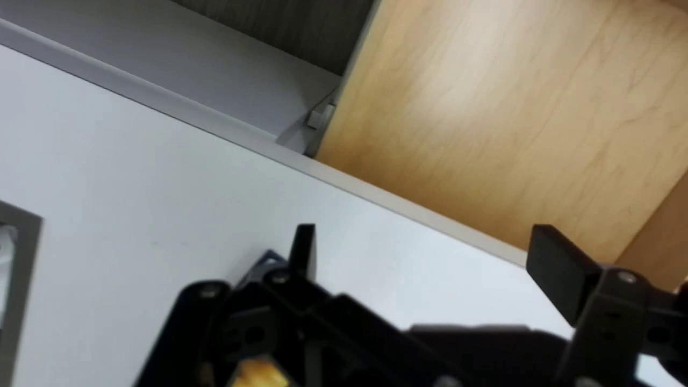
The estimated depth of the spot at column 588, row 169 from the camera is 42 cm.
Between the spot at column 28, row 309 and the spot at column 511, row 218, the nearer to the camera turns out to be the spot at column 28, row 309.
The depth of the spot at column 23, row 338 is 35 cm.
